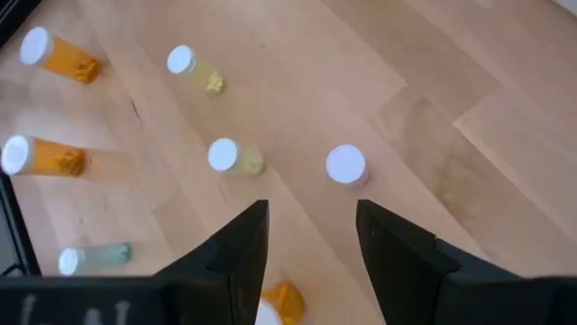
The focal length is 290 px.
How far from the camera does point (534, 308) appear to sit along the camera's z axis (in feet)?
0.13

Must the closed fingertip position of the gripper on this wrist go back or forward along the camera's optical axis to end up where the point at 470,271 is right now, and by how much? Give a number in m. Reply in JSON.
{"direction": "back", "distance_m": 0.051}

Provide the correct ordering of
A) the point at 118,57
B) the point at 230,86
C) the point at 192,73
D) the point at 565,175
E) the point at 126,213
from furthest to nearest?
1. the point at 118,57
2. the point at 126,213
3. the point at 230,86
4. the point at 192,73
5. the point at 565,175

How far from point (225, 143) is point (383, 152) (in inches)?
5.19

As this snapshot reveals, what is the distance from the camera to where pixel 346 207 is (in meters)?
0.25

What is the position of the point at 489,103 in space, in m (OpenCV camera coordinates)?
(0.160, -0.046, 0.226)

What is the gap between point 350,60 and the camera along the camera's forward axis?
270mm

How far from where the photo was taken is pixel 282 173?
27.6 centimetres

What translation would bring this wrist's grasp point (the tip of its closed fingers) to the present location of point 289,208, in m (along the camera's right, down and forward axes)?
(-0.007, 0.025, 0.159)

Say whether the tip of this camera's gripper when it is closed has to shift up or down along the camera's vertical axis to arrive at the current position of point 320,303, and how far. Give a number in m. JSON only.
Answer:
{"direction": "down", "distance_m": 0.102}

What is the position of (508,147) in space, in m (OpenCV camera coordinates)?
(0.168, -0.011, 0.217)

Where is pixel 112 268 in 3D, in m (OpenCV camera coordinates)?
(-0.198, 0.122, 0.329)

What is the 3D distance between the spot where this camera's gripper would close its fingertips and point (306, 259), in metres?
0.16

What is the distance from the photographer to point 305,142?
0.896 ft

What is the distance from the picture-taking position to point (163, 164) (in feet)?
1.07

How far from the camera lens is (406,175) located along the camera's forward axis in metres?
0.24

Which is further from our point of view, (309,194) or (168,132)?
(168,132)

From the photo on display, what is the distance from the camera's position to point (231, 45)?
319mm

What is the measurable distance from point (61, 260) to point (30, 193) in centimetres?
19.7

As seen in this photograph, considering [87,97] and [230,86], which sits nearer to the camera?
[230,86]

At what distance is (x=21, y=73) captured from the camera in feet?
1.48

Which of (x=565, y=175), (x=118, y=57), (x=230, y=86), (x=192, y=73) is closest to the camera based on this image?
(x=565, y=175)

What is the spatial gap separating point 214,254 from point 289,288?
20.7cm

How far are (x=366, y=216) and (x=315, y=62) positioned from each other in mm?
220

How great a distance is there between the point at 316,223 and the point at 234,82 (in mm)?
169

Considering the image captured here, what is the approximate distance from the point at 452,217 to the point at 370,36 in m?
0.17

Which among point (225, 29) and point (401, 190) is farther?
point (225, 29)
